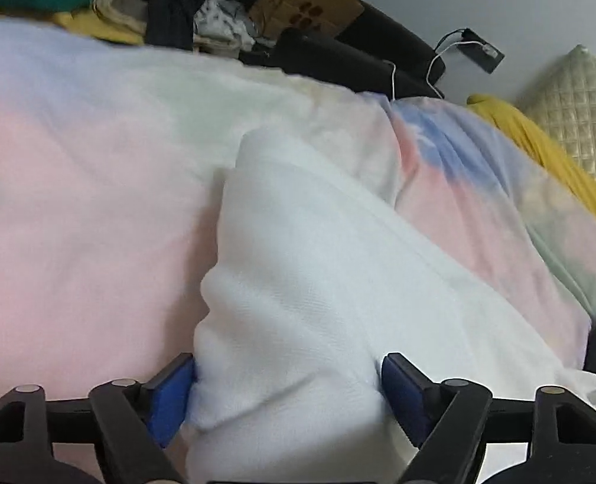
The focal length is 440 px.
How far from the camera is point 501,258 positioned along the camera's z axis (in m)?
0.60

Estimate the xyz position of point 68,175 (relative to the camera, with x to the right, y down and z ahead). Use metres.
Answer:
(-0.157, -0.047, 0.274)

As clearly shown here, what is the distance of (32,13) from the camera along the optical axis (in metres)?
0.78

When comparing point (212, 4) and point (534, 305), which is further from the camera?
point (212, 4)

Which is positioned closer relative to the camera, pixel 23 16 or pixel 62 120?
pixel 62 120

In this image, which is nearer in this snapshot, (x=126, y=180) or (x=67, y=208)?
(x=67, y=208)

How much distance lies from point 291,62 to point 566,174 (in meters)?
0.75

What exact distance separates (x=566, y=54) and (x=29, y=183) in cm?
167.0

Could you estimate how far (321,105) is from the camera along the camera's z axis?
1.941ft

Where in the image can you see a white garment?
(306, 271)

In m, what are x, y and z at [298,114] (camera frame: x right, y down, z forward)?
(0.000, -0.159, 0.536)

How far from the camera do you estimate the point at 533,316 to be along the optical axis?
0.53 meters

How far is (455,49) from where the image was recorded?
158.8cm

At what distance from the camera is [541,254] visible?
69.7 cm

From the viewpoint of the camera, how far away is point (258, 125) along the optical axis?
18.57 inches

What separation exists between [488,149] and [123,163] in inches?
30.27

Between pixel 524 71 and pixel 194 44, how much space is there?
3.857 feet

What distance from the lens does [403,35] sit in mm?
1566
